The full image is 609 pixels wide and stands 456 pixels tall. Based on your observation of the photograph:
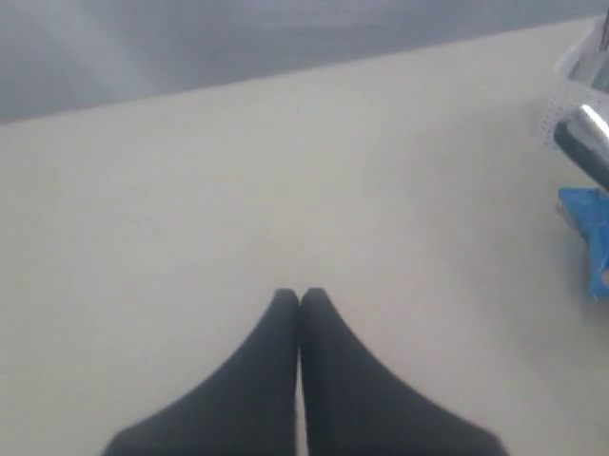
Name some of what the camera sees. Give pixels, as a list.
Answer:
- cup (585, 134)

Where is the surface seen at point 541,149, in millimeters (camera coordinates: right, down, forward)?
(264, -64, 523)

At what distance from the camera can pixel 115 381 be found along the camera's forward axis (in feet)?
1.163

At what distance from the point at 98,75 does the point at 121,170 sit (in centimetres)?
29.6

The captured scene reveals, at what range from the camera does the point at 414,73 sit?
636 millimetres

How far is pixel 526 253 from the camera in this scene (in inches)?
16.98

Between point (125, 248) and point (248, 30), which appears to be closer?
point (125, 248)

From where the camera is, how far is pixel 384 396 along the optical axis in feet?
0.221

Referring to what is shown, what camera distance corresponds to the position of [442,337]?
376 millimetres

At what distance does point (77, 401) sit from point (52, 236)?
170mm

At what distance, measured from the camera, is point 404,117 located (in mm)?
570

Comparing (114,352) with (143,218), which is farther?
(143,218)

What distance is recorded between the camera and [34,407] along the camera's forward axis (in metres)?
0.343

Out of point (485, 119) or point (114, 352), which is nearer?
point (114, 352)

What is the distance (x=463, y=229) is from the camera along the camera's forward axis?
44.9 cm

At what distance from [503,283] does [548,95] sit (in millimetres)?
312

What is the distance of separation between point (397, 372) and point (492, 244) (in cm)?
16.1

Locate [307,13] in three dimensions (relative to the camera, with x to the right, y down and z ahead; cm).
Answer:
(0.7, -30.3, 73.5)
